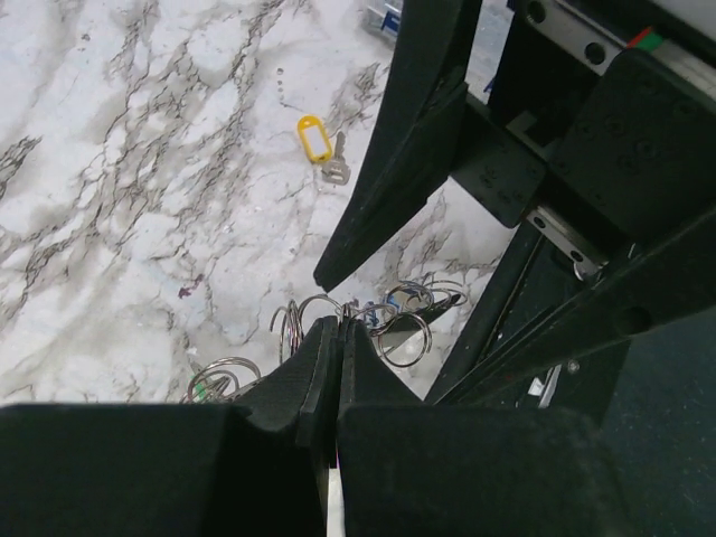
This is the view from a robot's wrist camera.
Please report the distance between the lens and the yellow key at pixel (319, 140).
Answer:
39.8 centimetres.
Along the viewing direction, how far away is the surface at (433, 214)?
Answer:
41.0 centimetres.
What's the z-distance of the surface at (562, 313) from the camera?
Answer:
13.1 centimetres.
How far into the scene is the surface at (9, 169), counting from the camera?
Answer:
33.5 centimetres.
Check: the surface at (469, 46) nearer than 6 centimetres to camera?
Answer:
No.
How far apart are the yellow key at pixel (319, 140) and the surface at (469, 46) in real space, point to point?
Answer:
28.4 centimetres.
